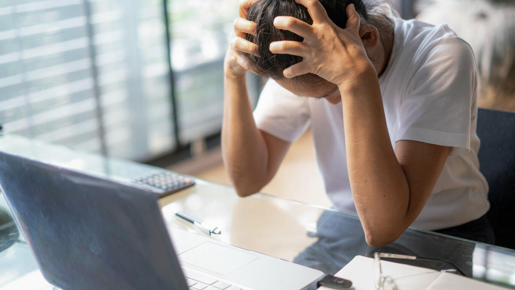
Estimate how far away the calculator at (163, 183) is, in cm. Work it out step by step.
Edges: (131, 181), (194, 183)
True size across the line of sight ≈ 13.6 cm
Size in the image = √((194 - 131)² + (183 - 181)²) = 63 px
Focal length ≈ 510 px
Distance from the camera = focal length · true size / size in the image = 510 · 13.6 / 63 = 110.1 cm
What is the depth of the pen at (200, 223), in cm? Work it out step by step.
Edges: (173, 213), (220, 234)
True size across the line of sight ≈ 9.2 cm
Size in the image = √((220 - 173)² + (234 - 213)²) = 51 px
Distance from the camera = focal length · true size / size in the image = 510 · 9.2 / 51 = 92.0 cm
